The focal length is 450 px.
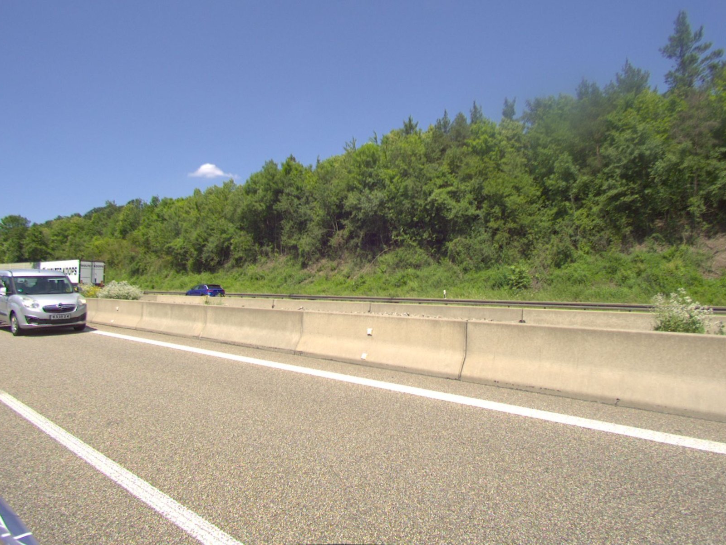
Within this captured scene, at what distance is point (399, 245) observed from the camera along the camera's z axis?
143 feet

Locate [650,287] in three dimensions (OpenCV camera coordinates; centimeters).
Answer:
(1672, 85, 2707)

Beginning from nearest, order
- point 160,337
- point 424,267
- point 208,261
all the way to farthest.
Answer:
point 160,337
point 424,267
point 208,261

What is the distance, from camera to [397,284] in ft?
125

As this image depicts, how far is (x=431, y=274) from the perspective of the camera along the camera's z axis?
3816 centimetres

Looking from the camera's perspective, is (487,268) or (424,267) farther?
(424,267)

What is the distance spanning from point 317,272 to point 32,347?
38619 millimetres

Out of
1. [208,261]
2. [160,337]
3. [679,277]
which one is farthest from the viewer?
[208,261]

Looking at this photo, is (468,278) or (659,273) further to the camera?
(468,278)

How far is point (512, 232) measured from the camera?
118ft

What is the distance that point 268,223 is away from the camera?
57.7m

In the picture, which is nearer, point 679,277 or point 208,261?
point 679,277

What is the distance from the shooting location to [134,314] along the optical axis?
1345cm

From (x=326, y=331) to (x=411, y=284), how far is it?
97.2 ft

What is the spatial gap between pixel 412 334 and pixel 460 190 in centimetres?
3288

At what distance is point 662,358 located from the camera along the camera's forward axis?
16.8ft

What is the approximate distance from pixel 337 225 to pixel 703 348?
4760cm

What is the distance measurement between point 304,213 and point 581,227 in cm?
2879

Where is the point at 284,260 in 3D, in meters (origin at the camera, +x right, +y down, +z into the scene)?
(-9.33, -1.42, 53.45)

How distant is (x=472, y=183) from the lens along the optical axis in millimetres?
38228

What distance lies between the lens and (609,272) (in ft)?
97.5

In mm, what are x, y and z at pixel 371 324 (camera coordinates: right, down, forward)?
(133, 856, 7731)

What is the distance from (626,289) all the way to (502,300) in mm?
7149
